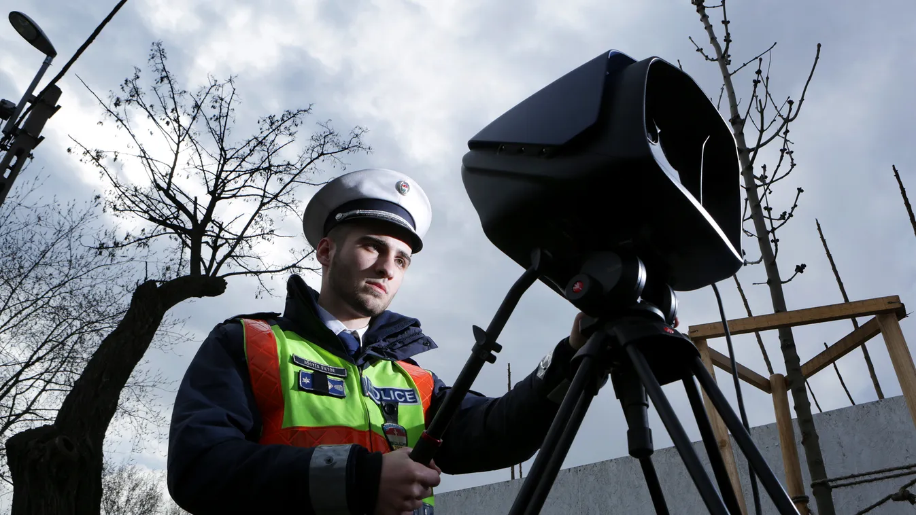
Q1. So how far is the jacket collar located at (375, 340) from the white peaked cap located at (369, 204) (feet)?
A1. Roughly 1.1 ft in a straight line.

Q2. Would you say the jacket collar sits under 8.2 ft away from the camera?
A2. yes

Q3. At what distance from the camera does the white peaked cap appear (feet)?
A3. Somewhere near 6.6 ft.

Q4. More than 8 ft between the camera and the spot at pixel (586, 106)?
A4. no

